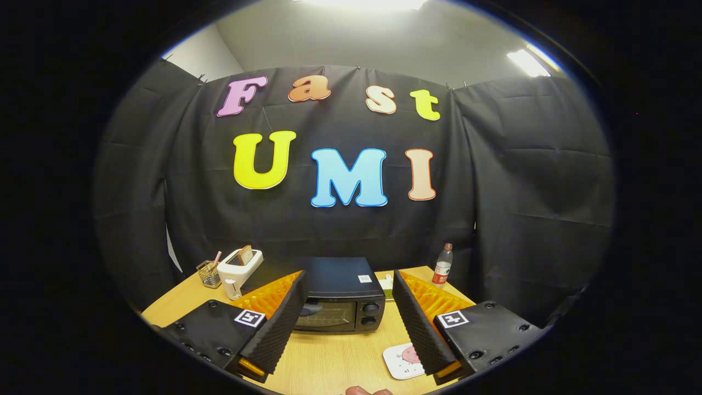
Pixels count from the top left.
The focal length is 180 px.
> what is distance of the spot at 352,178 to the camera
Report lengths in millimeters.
Approx. 790 millimeters
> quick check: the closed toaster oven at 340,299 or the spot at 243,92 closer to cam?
The closed toaster oven at 340,299
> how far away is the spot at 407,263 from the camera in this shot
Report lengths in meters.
Approx. 0.843 meters
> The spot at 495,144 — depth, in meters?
Approx. 0.645 meters
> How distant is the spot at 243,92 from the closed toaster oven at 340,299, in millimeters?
Approx. 1209 millimeters
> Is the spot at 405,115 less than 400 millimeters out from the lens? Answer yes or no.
No
